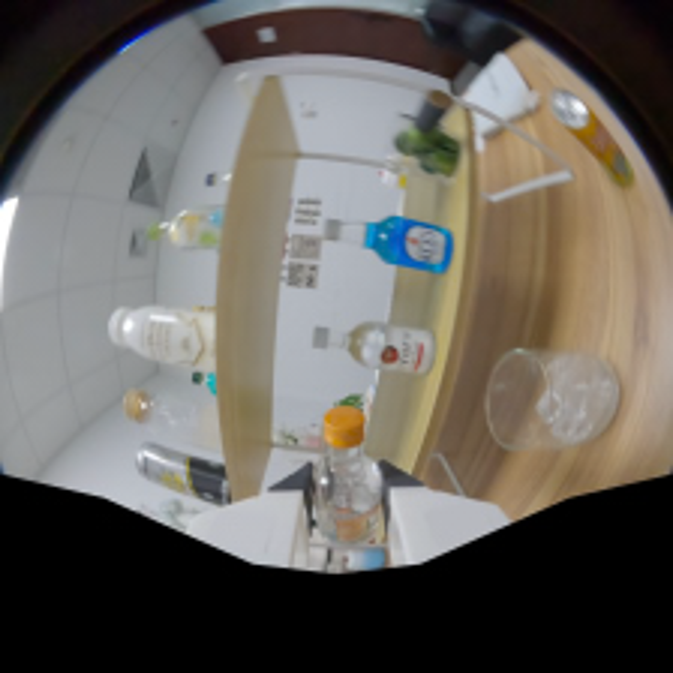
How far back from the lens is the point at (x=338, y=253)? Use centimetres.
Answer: Somewhere near 190.9 cm.
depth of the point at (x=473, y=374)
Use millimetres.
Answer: 390 mm.
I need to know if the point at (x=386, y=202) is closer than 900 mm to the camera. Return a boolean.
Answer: false
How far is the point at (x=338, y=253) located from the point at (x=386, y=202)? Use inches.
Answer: Just about 22.2 in.
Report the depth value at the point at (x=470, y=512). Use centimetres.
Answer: I'd say 6.4 cm.
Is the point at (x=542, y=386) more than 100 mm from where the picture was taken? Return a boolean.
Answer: true
